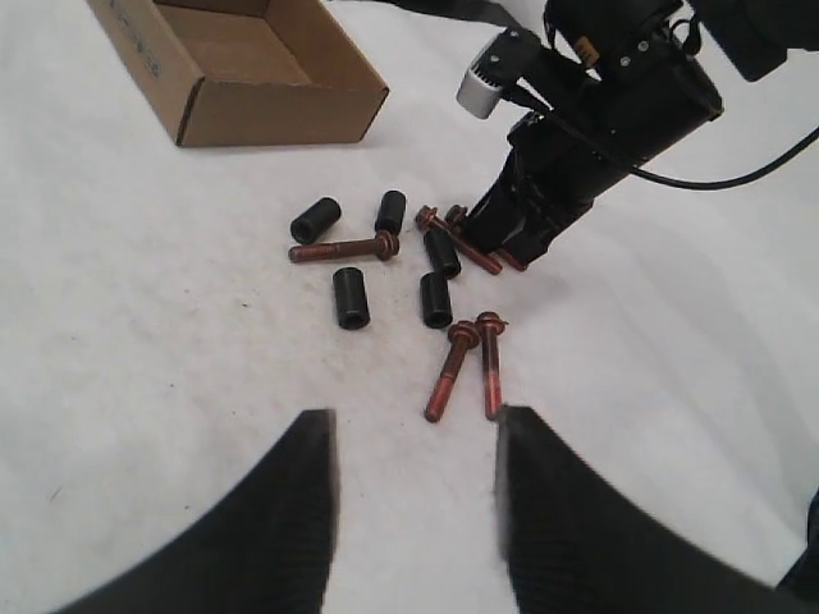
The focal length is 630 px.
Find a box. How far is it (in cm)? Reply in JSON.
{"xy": [283, 111], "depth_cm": 40.8}
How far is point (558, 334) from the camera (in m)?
0.451
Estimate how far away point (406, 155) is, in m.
0.507
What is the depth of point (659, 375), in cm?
47.6
